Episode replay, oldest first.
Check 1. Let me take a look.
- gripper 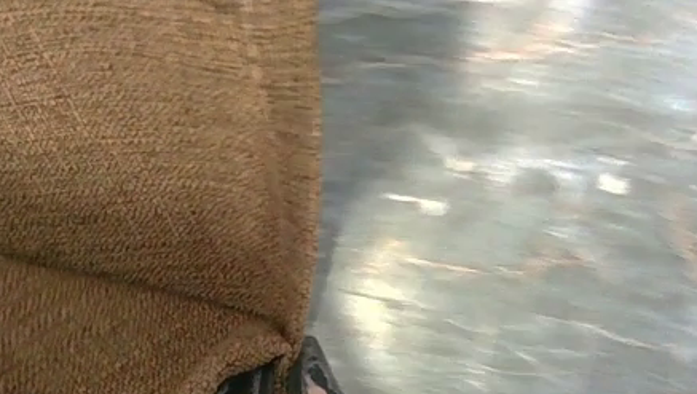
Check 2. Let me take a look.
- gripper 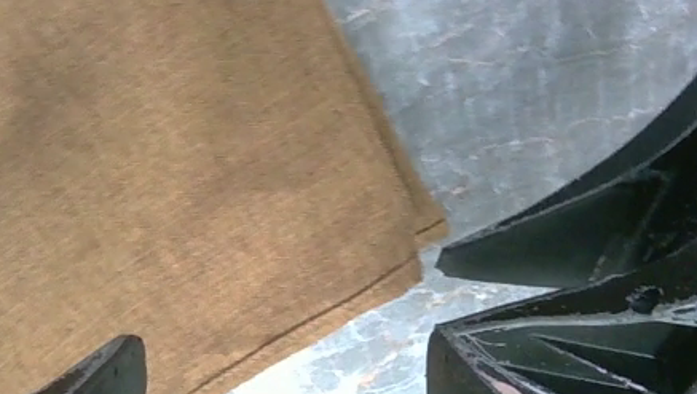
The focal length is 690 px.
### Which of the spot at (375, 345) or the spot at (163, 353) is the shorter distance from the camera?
The spot at (163, 353)

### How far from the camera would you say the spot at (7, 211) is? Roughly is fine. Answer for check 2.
23 centimeters

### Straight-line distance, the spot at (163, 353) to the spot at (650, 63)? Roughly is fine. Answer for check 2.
26 centimeters

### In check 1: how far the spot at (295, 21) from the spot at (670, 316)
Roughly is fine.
10 centimeters

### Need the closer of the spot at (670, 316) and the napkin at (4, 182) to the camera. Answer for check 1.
The napkin at (4, 182)

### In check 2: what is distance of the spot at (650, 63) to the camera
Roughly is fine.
34 centimeters

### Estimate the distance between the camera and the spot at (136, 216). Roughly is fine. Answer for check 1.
13 centimeters

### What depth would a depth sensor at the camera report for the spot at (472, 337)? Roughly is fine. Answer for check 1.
15 centimeters

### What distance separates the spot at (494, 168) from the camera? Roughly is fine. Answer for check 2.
32 centimeters

